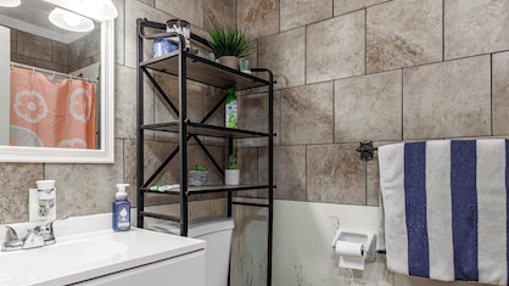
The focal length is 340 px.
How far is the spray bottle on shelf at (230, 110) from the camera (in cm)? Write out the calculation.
Endpoints: (231, 88), (231, 128)
True span ≈ 21.0 cm
Apparent span = 128 − 88 = 40 px
Distance = focal length × true span / apparent span = 340 × 21.0 / 40 = 178.5 cm
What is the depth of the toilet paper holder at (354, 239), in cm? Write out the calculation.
Endpoints: (332, 241), (376, 246)
True span ≈ 20.7 cm
Apparent span = √((376 − 332)² + (246 − 241)²) = 44 px
Distance = focal length × true span / apparent span = 340 × 20.7 / 44 = 160.0 cm
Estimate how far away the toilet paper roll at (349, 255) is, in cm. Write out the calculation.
Endpoints: (334, 251), (364, 251)
True span ≈ 13.2 cm
Apparent span = 364 − 334 = 30 px
Distance = focal length × true span / apparent span = 340 × 13.2 / 30 = 149.6 cm
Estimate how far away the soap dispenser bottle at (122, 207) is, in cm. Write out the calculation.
Endpoints: (121, 183), (121, 231)
True span ≈ 20.2 cm
Apparent span = 231 − 183 = 48 px
Distance = focal length × true span / apparent span = 340 × 20.2 / 48 = 143.1 cm
